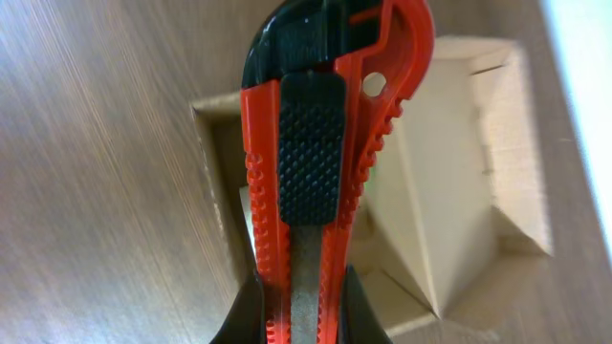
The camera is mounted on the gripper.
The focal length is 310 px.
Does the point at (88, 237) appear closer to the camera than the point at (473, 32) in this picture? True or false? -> True
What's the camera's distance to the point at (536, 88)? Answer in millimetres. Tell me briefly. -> Depth: 347 mm.
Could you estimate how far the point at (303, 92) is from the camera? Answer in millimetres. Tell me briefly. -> 64 mm or so.
